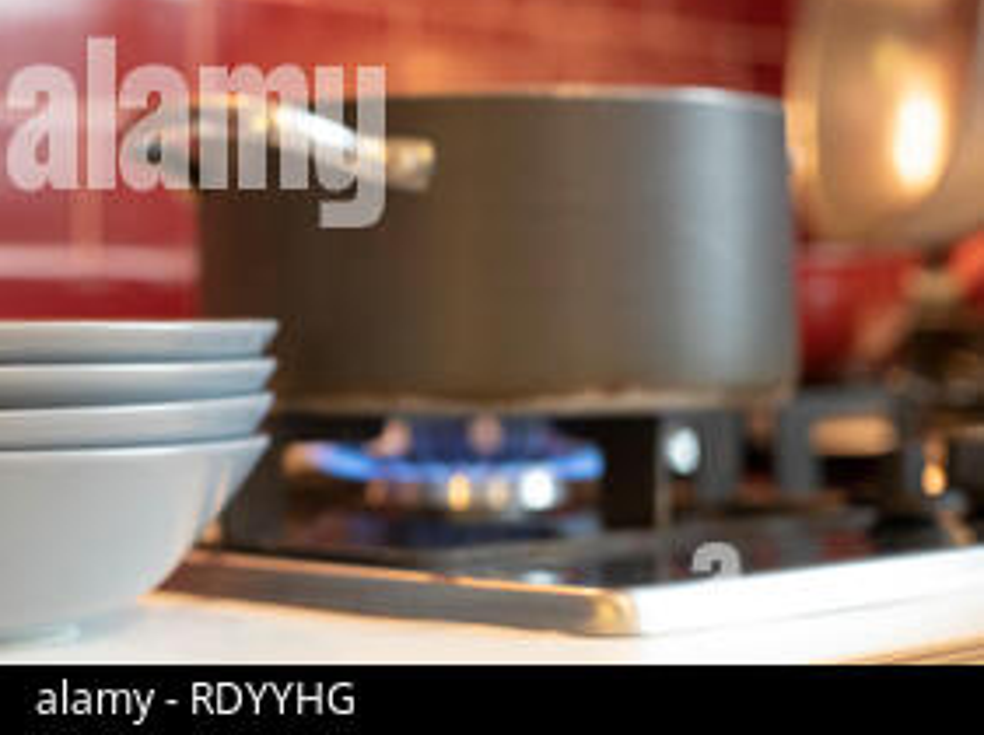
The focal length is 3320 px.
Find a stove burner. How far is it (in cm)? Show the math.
Position in the image: (460, 467)
Opposite edges: (288, 463), (604, 467)
Apparent size = sqrt((604 - 288)^2 + (467 - 463)^2) = 316 px
Real size ≈ 11.6 cm
Depth = focal length * real size / apparent size = 3320 * 11.6 / 316 = 121.9 cm
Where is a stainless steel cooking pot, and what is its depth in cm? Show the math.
Position in the image: (520, 257)
Opposite edges: (204, 264), (786, 243)
Apparent size = sqrt((786 - 204)^2 + (264 - 243)^2) = 582 px
Real size ≈ 19.9 cm
Depth = focal length * real size / apparent size = 3320 * 19.9 / 582 = 113.5 cm
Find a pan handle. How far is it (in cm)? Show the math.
Position in the image: (281, 138)
Opposite edges: (127, 127), (435, 159)
Apparent size = sqrt((435 - 127)^2 + (159 - 127)^2) = 310 px
Real size ≈ 10.1 cm
Depth = focal length * real size / apparent size = 3320 * 10.1 / 310 = 108.2 cm
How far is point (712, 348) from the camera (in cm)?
114.7
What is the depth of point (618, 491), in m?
1.183
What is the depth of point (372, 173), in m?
1.118
